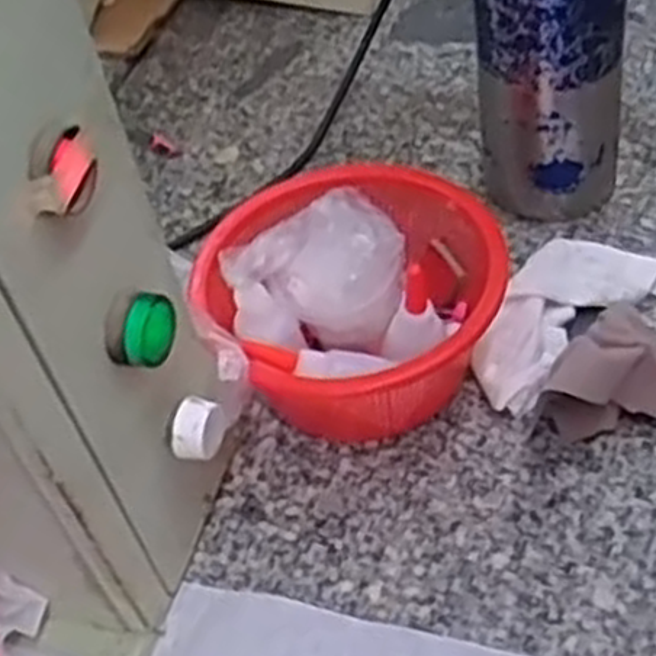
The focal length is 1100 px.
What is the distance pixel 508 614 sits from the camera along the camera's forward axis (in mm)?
476

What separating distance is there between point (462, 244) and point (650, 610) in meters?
0.202

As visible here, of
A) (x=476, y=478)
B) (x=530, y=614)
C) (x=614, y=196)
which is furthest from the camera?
(x=614, y=196)

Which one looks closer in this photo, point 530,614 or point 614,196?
point 530,614

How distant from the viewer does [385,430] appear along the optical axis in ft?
1.801

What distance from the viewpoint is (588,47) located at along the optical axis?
1.794 ft

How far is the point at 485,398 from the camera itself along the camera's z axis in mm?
549

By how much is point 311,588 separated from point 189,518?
64mm

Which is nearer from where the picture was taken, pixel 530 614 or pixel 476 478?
pixel 530 614

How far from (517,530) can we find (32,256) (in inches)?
10.05

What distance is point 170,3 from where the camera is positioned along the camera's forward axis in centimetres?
84.4

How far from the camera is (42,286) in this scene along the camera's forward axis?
0.371 metres

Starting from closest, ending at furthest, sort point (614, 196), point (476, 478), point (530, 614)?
point (530, 614) → point (476, 478) → point (614, 196)

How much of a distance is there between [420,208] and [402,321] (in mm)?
76

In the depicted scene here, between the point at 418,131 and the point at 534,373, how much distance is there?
0.752ft

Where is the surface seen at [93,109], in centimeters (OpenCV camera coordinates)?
(-7.8, -7.4, 38.2)

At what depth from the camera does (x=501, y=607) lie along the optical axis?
47.9cm

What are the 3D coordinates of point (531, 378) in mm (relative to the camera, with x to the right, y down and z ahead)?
(101, 25, 538)

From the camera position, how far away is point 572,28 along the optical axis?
0.537 meters

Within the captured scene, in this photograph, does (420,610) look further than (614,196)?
No

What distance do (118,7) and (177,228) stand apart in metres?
0.251

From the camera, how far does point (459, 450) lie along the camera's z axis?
537 millimetres

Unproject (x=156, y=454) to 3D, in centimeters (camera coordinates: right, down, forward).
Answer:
(-7.2, 5.4, 47.8)
